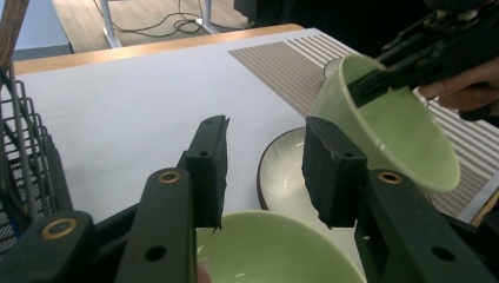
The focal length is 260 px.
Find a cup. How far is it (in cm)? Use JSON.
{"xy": [392, 127], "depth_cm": 23.8}
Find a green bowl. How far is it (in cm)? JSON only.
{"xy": [265, 249], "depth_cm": 18.2}
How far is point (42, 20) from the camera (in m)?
1.385
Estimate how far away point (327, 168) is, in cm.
8.3
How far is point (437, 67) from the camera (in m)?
0.202
